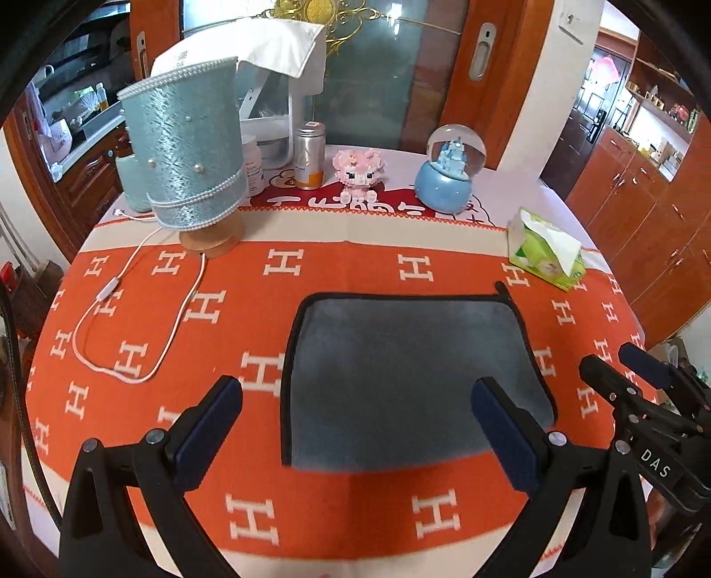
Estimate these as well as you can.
Can you tell if the towel seen at <413, 378> is more than 50 centimeters away from the camera? (yes/no)
Answer: No
How far is the orange tabletop seen at <356, 267> from me, looking through this camera? I need it in cm.
Answer: 34.8 centimeters
camera to the surface at <304, 526> distance pls
I need it in cm.
Answer: 18.1 centimeters
Does the surface at <450, 82> appear closer to the camera than the surface at <506, 277> in this picture? (yes/no)
Answer: No
Which is at less depth: the surface at <491, 491> or the surface at <245, 230>?
Answer: The surface at <491, 491>
Depth-wise, which is further back, the surface at <345, 381> or the surface at <310, 439>?
Answer: The surface at <345, 381>
